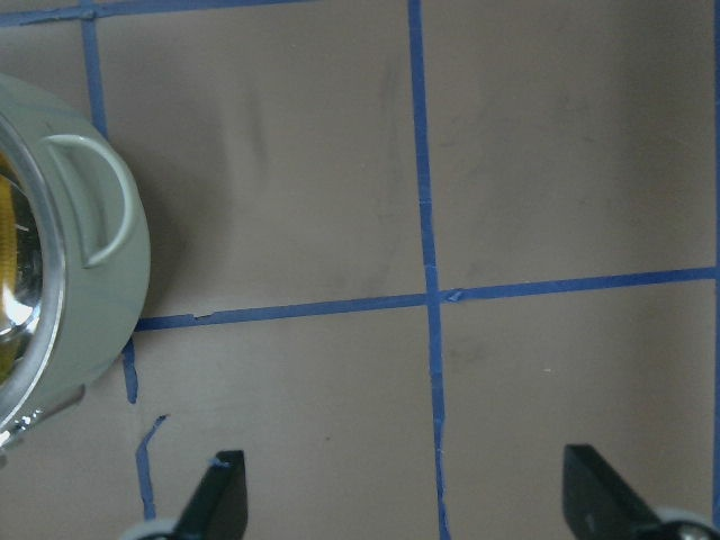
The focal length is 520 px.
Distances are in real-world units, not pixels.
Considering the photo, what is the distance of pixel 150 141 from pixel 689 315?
44.9cm

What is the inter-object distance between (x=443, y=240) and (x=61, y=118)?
27.7 cm

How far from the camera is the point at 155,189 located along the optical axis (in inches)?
15.79

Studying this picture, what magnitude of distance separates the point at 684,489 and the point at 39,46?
2.059 feet

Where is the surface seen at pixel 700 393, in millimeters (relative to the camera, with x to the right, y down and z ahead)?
(282, 101, 433)

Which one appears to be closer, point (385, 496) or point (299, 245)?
point (299, 245)

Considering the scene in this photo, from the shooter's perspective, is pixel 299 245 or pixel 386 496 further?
pixel 386 496

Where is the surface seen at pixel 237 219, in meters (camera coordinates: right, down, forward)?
(-0.096, -0.040, 0.406)

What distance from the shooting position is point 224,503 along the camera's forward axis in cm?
12.4

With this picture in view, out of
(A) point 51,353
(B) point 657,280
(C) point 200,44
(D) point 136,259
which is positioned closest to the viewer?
(A) point 51,353

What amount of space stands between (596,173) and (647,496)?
0.908ft

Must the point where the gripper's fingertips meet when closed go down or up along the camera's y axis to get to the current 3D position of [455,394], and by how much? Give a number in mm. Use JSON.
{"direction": "down", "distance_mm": 42}

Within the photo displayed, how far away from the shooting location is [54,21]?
38.5 centimetres

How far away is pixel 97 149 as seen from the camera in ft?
0.904

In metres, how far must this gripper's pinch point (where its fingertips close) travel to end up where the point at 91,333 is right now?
0.234

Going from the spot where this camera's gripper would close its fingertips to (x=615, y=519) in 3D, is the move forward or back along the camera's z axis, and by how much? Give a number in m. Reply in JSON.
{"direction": "back", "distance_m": 0.046}

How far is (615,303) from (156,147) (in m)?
0.381

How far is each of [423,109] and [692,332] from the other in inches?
11.19

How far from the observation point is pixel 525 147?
405mm

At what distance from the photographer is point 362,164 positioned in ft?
1.322

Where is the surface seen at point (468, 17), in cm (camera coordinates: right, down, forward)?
(8.0, -19.1, 39.2)

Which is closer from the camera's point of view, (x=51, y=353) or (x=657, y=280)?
(x=51, y=353)

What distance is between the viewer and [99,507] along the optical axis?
0.431m

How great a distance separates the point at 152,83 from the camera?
0.392 meters

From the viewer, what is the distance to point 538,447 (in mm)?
434

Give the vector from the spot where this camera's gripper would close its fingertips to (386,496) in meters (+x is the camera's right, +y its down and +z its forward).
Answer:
(0.009, 0.130, 0.275)

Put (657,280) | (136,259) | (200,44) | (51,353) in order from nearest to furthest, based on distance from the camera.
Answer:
(51,353), (136,259), (200,44), (657,280)
